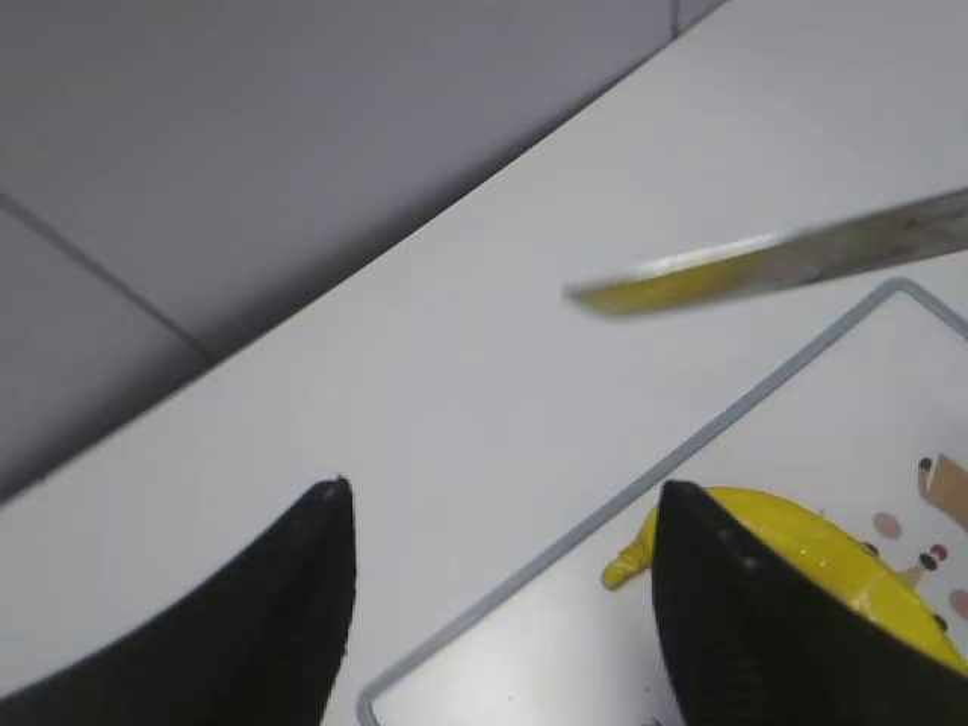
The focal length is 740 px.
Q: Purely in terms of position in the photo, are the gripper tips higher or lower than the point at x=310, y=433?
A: Lower.
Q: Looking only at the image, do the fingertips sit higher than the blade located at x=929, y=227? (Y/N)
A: N.
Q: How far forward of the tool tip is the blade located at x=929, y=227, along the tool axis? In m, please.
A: 0.297 metres.
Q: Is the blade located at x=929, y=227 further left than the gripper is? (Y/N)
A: N.
